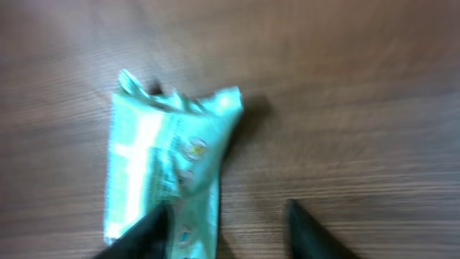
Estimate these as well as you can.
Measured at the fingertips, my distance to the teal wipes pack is 0.055 m.
